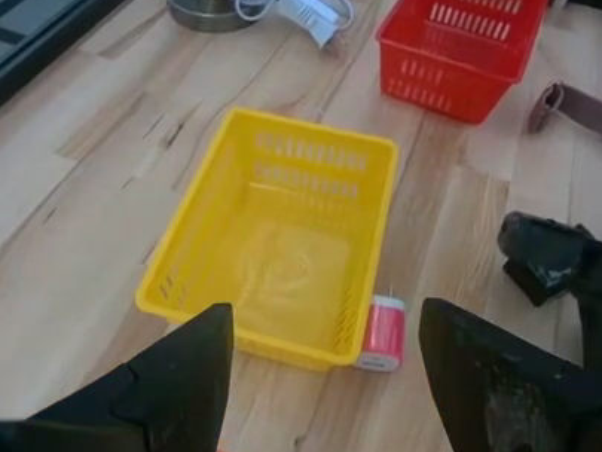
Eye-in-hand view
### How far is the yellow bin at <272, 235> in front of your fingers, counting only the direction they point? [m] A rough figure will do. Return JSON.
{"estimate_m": 0.21}

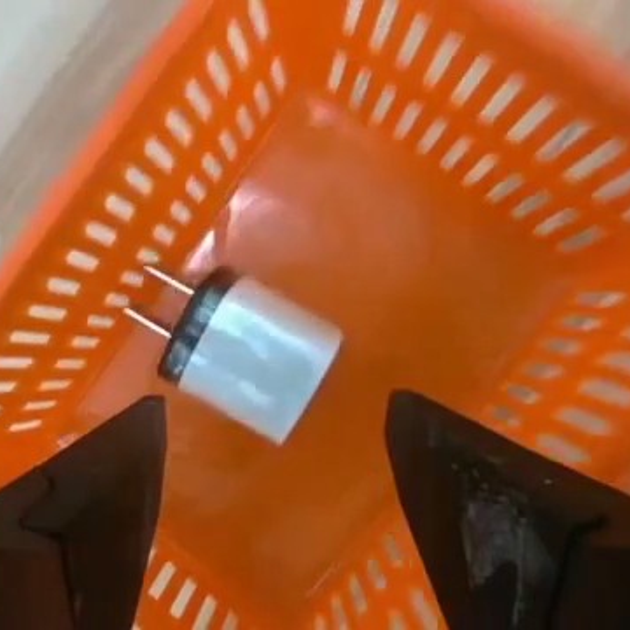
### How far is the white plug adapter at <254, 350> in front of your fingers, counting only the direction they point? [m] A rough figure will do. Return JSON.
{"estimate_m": 0.02}

